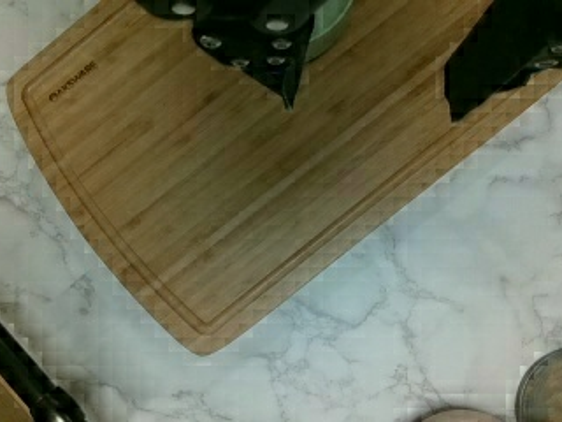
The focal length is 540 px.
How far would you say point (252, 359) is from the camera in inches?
17.43

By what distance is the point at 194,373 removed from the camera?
0.445 m

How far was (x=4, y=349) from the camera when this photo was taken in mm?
368

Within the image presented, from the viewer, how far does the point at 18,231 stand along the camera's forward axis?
1.532 feet

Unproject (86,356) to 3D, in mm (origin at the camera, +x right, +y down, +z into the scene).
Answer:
(-162, 121, 452)

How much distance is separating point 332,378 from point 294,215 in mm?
134

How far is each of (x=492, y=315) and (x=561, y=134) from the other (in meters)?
0.155

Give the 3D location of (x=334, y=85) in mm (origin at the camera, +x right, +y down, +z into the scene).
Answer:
(44, -103, 446)

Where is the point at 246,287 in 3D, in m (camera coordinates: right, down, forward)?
(-0.027, 0.061, 0.434)

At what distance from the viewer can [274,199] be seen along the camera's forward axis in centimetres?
44.0

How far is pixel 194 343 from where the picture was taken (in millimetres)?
431

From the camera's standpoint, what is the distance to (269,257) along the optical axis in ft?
1.428

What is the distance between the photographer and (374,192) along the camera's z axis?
0.438m

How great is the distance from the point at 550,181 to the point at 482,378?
0.165 m

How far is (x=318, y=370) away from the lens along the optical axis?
43.9 cm

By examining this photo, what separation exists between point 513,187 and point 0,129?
1.443 ft

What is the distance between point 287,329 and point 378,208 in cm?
12.3

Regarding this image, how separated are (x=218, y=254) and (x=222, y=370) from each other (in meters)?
0.095
